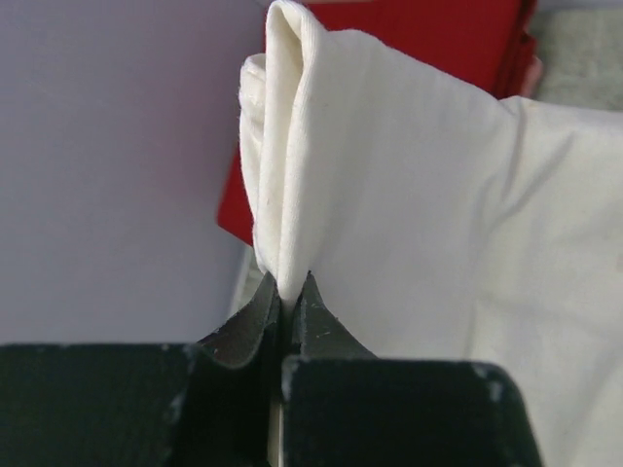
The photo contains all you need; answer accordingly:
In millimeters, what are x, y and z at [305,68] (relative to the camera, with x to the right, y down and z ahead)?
(-1, -51, 116)

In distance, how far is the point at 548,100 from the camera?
0.784 ft

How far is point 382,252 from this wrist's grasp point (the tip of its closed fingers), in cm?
4.2

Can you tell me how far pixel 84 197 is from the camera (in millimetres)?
343

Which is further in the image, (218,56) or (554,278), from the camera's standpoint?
(218,56)

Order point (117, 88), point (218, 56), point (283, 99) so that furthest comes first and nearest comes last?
1. point (218, 56)
2. point (117, 88)
3. point (283, 99)

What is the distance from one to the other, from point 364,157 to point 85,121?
11.30 inches

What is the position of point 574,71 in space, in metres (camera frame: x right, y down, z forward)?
(0.162, -0.101, 0.230)

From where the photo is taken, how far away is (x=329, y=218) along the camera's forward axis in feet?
0.464

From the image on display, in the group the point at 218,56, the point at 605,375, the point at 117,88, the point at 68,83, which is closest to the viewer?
the point at 605,375

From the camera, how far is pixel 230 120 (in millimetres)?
414

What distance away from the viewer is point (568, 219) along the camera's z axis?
0.198 metres

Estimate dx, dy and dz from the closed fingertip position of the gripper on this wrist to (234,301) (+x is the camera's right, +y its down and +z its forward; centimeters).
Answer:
(-8.6, 6.1, 31.2)

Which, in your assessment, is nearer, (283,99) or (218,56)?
(283,99)

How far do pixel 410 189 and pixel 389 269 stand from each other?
0.037 m

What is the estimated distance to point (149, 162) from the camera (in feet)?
1.219

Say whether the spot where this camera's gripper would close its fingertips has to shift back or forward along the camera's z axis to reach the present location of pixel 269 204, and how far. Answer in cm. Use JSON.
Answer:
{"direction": "back", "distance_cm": 2.2}

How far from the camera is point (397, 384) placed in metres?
0.032

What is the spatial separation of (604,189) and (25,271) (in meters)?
0.426

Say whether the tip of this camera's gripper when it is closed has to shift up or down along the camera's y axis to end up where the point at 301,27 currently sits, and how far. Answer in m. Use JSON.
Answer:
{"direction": "up", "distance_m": 0.081}

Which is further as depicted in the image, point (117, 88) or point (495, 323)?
point (117, 88)

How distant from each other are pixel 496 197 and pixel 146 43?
0.320 meters

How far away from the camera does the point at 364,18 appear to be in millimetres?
287

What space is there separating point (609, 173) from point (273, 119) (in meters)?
0.173

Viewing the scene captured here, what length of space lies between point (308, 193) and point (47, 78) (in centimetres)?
29.4

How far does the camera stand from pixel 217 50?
1.248 feet

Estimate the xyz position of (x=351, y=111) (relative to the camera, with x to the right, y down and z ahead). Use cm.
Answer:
(1.5, -4.4, 13.5)
